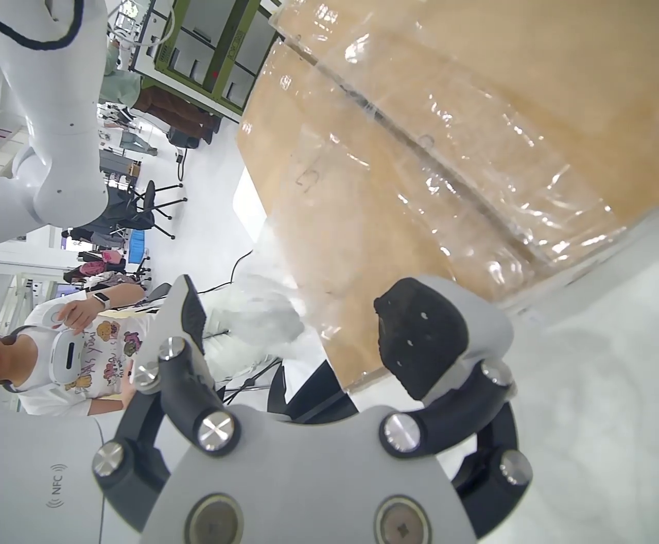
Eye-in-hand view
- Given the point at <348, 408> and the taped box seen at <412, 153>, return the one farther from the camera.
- the point at <348, 408>
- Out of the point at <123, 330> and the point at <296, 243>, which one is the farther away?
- the point at <123, 330>
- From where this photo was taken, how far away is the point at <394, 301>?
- around 96 mm
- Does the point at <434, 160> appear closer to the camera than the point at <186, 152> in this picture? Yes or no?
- yes
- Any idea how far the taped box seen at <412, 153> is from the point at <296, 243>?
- around 102 mm
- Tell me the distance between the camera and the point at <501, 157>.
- around 90 mm
